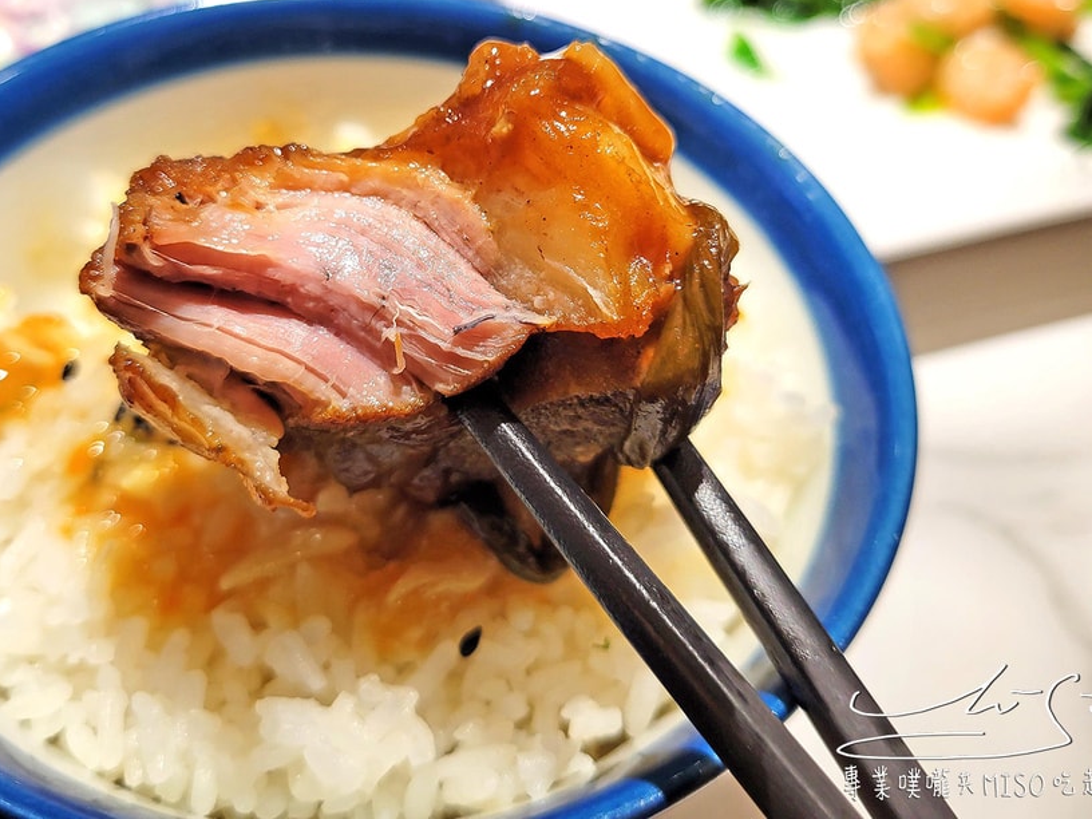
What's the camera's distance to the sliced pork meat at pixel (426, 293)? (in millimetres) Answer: ~129 mm
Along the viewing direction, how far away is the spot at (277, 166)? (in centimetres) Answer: ~13.3 cm
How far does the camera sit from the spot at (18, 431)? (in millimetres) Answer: ~157 mm
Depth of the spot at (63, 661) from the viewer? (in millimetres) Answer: ~144 mm
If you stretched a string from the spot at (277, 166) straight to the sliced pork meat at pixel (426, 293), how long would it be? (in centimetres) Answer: ~2.0 cm
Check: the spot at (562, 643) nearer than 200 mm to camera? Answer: yes
